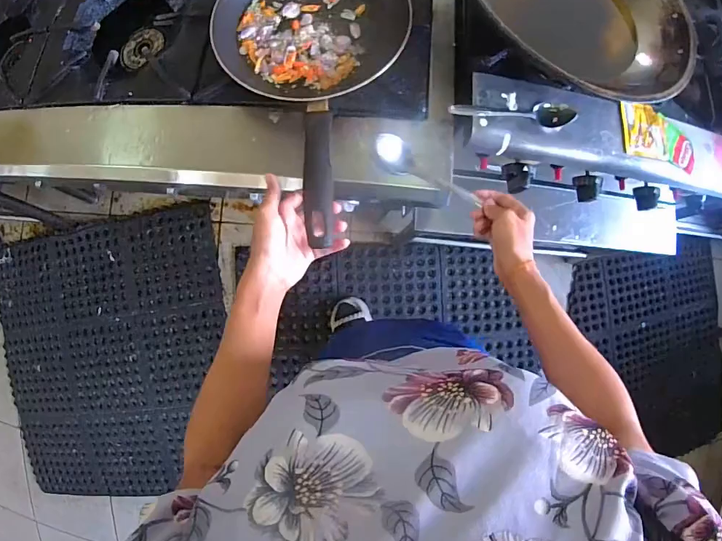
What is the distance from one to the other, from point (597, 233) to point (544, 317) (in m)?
0.57

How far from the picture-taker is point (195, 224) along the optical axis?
1333 millimetres

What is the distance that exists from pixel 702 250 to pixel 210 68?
1.87 meters

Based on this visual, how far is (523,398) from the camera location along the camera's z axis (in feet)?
0.78

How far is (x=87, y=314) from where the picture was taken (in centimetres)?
129.5

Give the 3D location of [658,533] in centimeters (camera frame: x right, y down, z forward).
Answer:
(14.3, 13.5, 15.9)

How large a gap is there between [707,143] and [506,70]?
387 millimetres

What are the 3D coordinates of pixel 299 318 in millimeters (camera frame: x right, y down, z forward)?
(-185, 145, 1339)

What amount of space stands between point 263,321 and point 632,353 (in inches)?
57.88

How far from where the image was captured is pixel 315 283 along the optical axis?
135.0 centimetres

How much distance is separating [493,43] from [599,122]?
19.0 cm

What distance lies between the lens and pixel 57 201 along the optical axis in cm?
132.1

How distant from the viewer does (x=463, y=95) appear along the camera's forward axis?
0.56m

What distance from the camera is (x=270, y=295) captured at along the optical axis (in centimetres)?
42.9

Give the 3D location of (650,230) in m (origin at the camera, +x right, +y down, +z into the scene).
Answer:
(0.678, -0.086, 0.899)

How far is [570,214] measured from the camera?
86.9cm

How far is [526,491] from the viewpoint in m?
0.18

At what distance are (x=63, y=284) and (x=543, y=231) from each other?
4.799ft
